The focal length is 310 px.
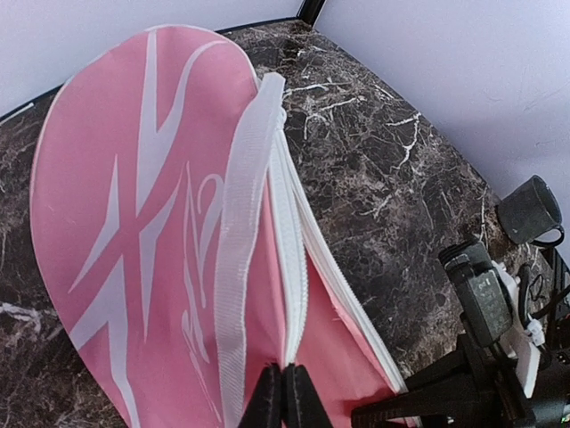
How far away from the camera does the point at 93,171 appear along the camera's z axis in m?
0.21

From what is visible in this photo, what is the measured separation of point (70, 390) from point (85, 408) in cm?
1.7

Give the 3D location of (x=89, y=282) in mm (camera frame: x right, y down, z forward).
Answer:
(-136, 49, 189)

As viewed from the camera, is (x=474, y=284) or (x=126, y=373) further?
(x=126, y=373)

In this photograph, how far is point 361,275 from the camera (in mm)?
280

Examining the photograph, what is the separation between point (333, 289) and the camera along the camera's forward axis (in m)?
0.14

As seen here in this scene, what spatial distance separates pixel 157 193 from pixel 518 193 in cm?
49.8

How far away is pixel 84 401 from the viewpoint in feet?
0.52

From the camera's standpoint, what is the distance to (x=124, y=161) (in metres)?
0.21

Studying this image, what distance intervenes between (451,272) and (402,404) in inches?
3.39

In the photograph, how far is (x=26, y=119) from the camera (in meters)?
0.24

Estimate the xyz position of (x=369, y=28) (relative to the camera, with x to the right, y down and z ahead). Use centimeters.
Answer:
(18.5, -37.6, 51.9)

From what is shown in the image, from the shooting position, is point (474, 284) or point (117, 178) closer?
point (474, 284)

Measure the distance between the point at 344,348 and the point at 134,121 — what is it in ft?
0.71

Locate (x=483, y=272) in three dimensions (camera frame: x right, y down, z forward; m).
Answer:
(0.096, 0.027, 0.119)

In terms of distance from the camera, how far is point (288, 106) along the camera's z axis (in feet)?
1.20

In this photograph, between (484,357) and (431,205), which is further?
(431,205)

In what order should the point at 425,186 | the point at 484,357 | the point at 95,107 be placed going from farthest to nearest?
the point at 425,186, the point at 95,107, the point at 484,357

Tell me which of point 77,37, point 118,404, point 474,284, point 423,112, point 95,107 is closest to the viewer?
point 474,284

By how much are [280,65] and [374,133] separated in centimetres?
16.7

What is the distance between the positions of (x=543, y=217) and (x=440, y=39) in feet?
1.16

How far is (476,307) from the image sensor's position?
118 mm

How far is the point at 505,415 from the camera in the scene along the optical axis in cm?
10.3
